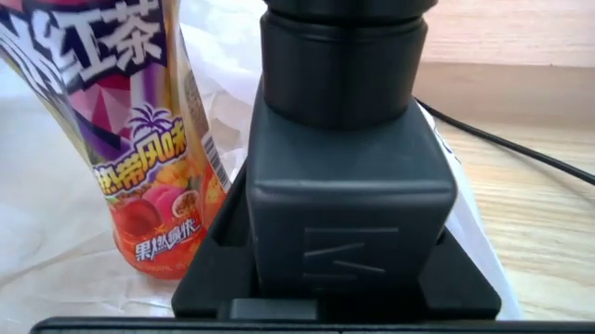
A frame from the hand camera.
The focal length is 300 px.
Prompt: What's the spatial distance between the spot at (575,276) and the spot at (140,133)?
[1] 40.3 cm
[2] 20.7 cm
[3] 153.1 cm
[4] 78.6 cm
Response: [2]

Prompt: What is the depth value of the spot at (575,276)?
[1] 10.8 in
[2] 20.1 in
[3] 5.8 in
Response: [3]

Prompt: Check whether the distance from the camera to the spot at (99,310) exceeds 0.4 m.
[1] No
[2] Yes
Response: [1]

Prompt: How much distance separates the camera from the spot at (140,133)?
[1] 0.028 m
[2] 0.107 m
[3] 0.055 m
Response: [2]

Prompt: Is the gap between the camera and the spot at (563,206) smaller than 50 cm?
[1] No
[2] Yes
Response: [2]

